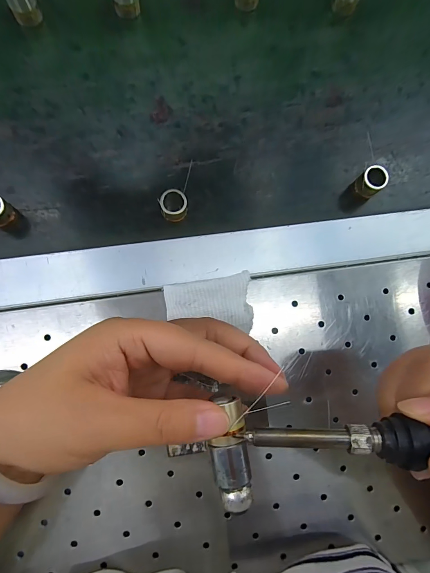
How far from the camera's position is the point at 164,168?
0.264 metres

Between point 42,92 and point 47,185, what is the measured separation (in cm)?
8.0

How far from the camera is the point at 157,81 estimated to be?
27.8 cm

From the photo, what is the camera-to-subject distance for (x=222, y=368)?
0.142 metres

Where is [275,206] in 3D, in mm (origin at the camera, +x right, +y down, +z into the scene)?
(50, -64, 261)

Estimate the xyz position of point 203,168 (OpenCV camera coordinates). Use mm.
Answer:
(-10, -96, 266)

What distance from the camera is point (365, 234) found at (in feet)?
0.855

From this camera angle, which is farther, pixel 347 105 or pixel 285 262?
pixel 347 105

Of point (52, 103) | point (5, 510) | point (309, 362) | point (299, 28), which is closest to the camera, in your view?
point (5, 510)

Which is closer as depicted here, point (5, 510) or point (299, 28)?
point (5, 510)

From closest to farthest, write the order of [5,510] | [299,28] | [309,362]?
[5,510], [309,362], [299,28]

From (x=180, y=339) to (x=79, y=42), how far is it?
0.930ft

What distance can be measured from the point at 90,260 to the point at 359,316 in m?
0.223

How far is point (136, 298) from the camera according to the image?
235mm

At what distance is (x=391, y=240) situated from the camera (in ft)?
0.854

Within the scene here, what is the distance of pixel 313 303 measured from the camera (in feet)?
0.813

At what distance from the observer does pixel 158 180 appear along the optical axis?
0.860 ft

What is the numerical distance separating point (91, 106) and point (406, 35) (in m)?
0.289

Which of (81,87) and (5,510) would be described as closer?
(5,510)

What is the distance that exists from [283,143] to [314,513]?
30.9 cm

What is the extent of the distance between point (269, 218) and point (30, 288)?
7.84 inches

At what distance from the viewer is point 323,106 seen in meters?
0.286

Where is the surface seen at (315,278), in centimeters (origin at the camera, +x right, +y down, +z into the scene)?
(8.2, -0.4, 25.2)
